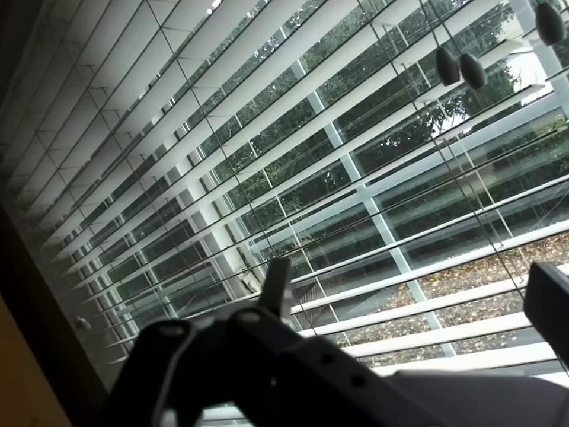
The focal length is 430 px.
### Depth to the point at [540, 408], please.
7.8cm

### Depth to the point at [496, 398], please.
8.2cm

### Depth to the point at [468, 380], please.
8.8cm

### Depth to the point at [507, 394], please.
8.3cm

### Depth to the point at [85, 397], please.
114.7cm

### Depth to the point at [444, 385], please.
8.6cm

